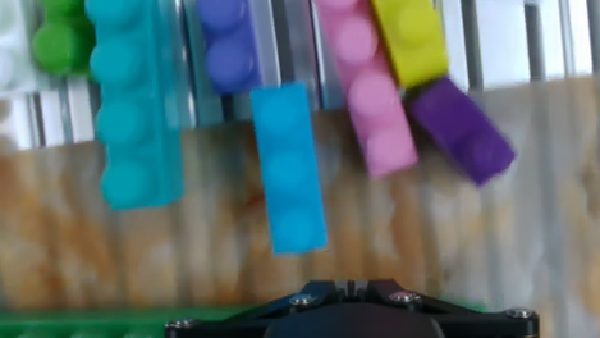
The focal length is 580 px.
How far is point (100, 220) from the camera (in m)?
0.372
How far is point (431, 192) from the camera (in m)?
0.375
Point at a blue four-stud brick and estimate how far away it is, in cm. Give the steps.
Pixel: (280, 109)
Edges: (277, 88), (302, 253)
Span in the image = sqrt((302 - 277)^2 + (253 - 88)^2) = 167 px
Real span: about 9.3 cm
Distance from the camera = focal length * real span / span in the image = 580 * 9.3 / 167 = 32.3 cm
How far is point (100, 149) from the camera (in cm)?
36.9
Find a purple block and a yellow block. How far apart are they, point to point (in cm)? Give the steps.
Purple block: at (466, 135), depth: about 33.2 cm
Yellow block: at (403, 5), depth: about 32.4 cm
Difference in the image plane: about 8.1 cm
Depth difference = 33.2 - 32.4 = 0.8 cm
Distance = sqrt(difference in the image plane^2 + depth difference^2) = sqrt(8.1^2 + 0.8^2) = 8.1 cm
